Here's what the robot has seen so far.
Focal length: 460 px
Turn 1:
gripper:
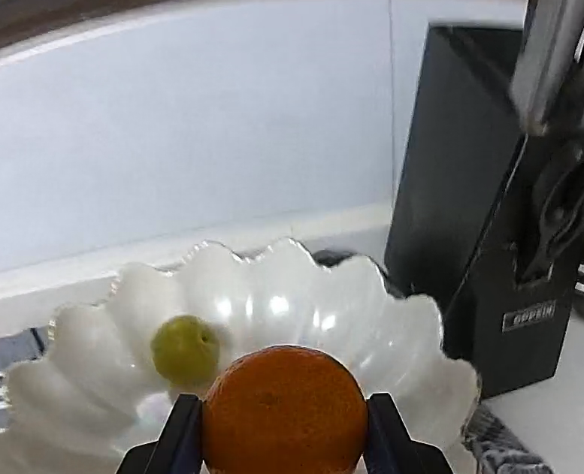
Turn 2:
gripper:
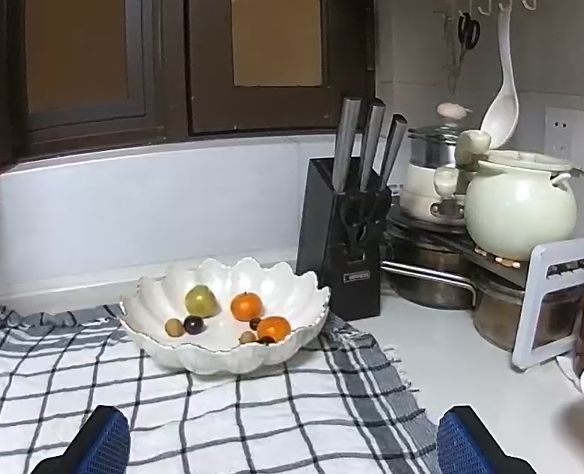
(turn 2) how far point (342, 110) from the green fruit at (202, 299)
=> Approximately 33.4 centimetres.
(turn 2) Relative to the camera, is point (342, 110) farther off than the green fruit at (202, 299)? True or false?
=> False.
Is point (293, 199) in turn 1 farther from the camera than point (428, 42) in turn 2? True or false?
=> False.
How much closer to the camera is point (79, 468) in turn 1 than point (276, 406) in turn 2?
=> 24.1 centimetres.
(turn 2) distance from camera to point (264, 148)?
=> Approximately 77.2 centimetres.
